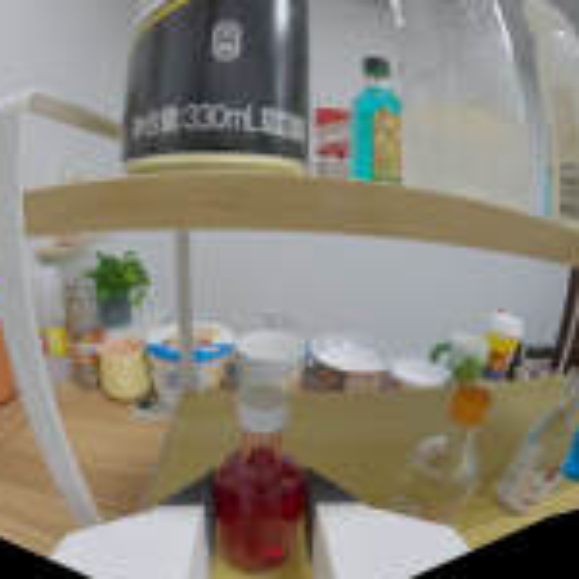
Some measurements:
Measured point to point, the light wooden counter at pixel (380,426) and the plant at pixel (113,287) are 1188 mm apart.
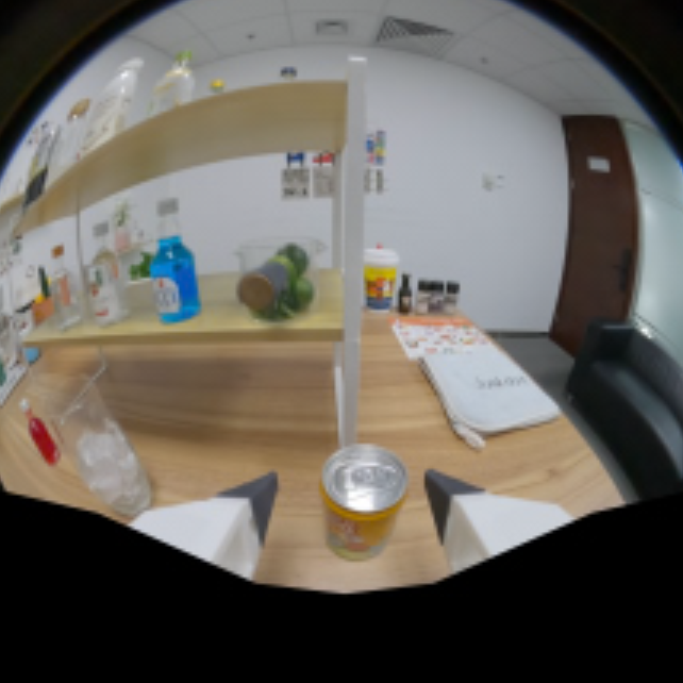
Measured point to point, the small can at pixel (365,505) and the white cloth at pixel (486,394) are 283 mm apart.
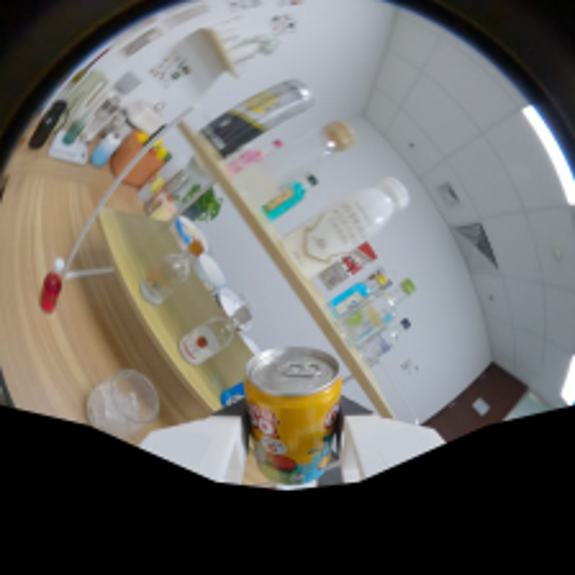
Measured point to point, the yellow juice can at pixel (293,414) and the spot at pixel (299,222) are 2002 mm apart.
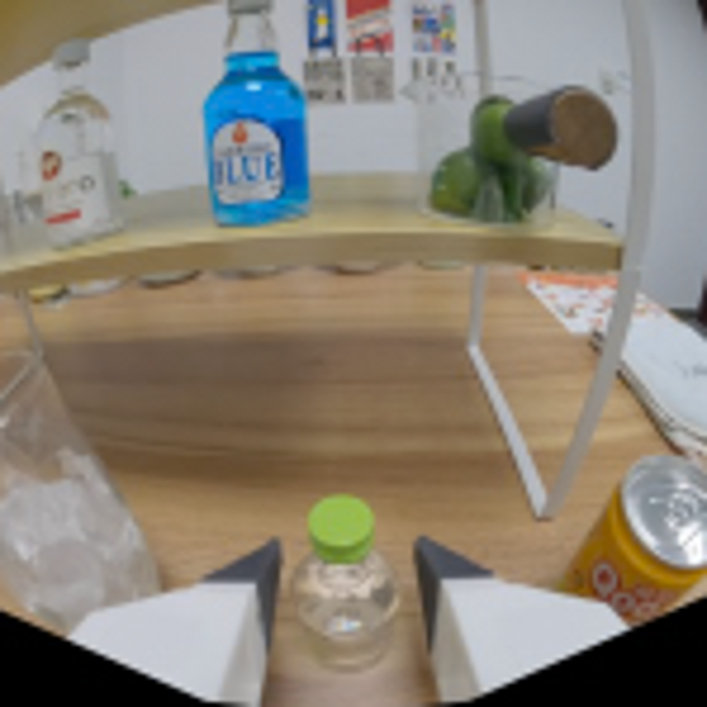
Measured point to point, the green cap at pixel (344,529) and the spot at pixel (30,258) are 174 mm apart.
